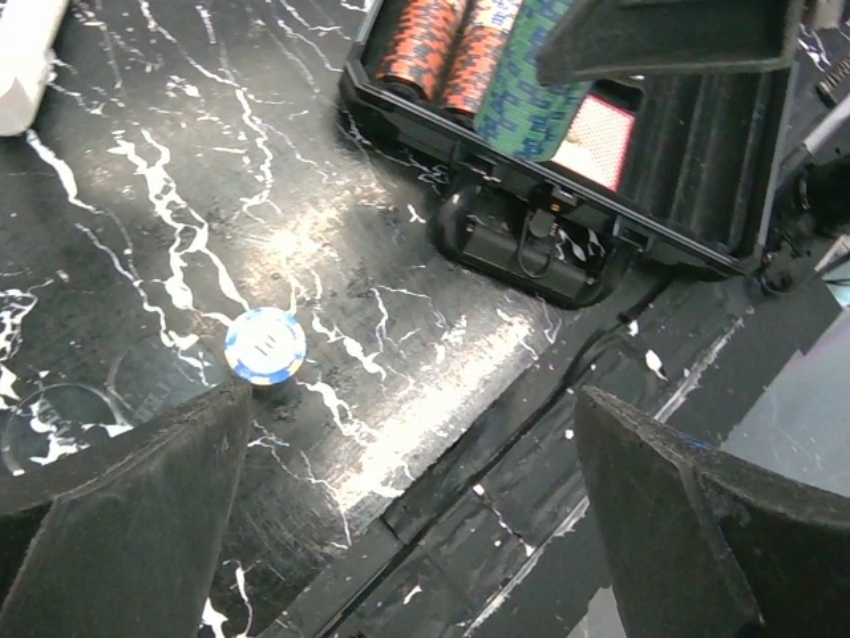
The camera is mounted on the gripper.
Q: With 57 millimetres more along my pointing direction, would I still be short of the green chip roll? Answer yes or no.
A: Yes.
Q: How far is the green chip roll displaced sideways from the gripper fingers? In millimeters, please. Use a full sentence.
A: The arm's lateral step to align the jaws with the green chip roll is 44 millimetres right.
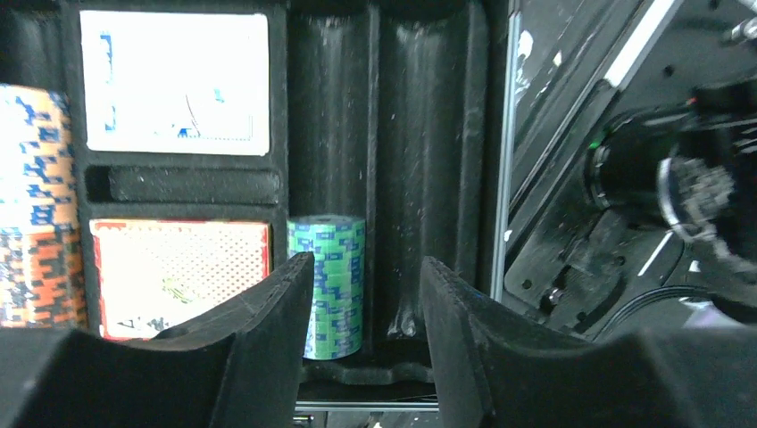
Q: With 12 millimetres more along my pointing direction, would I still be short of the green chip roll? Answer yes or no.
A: Yes.
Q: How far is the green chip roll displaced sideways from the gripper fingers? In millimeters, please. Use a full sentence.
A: The arm's lateral step to align the jaws with the green chip roll is 17 millimetres left.
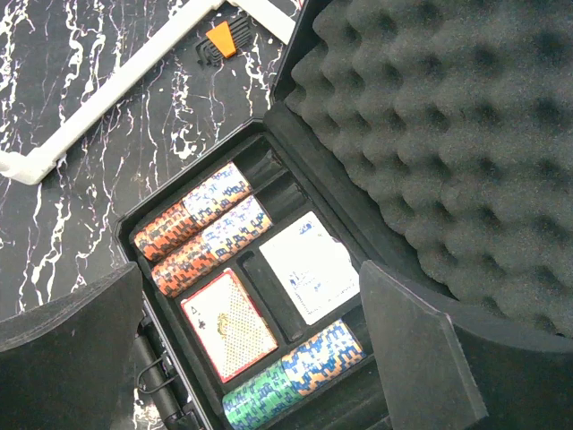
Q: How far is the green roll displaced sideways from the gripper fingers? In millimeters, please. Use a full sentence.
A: The arm's lateral step to align the jaws with the green roll is 10 millimetres right.
